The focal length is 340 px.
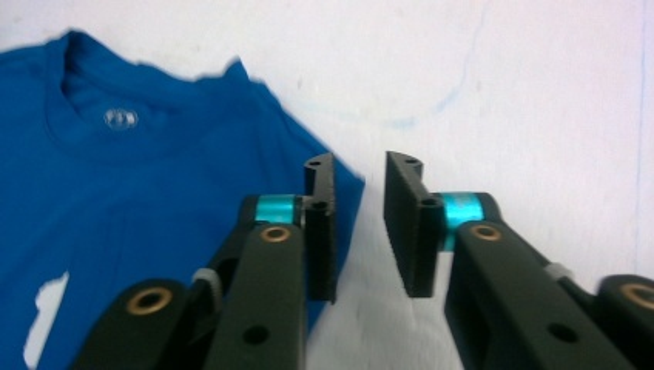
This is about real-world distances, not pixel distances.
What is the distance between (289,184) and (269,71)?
8.0cm

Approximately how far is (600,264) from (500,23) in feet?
0.424

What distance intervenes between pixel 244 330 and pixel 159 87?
0.170 meters

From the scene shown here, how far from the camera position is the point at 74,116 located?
0.178 meters

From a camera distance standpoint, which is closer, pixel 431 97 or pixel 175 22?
pixel 431 97

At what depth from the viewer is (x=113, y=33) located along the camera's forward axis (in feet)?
0.739

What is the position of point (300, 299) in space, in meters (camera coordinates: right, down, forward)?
(-0.004, 0.018, 0.054)

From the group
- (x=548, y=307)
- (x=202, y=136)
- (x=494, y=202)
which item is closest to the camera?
(x=548, y=307)

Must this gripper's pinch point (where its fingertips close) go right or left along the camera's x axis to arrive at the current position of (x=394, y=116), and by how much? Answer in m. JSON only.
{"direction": "right", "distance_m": 0.022}

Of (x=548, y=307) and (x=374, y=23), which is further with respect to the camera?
(x=374, y=23)

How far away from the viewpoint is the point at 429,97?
15.6 centimetres

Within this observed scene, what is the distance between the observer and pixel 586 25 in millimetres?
166

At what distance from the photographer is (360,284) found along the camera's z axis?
0.118m

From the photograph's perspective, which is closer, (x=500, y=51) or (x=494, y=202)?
(x=494, y=202)

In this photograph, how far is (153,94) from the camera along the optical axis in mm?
177

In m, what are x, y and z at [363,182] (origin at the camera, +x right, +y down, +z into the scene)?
(0.015, -0.001, 0.138)

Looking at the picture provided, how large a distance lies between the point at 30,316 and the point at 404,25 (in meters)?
0.217

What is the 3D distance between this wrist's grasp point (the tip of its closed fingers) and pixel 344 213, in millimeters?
15

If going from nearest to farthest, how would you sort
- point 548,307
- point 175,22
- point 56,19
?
1. point 548,307
2. point 175,22
3. point 56,19

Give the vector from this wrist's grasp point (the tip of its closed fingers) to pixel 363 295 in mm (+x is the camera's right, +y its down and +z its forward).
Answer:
(4, 32, 3)

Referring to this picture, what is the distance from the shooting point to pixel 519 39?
168 mm

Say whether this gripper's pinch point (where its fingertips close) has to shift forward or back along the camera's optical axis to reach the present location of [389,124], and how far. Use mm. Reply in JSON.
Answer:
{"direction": "forward", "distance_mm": 40}

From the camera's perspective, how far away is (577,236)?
0.379 ft

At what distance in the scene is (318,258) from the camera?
0.259 feet

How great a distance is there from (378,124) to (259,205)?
0.086 metres

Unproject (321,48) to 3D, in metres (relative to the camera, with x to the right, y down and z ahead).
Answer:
(-0.003, -0.075, 0.186)

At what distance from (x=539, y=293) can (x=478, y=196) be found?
34 millimetres
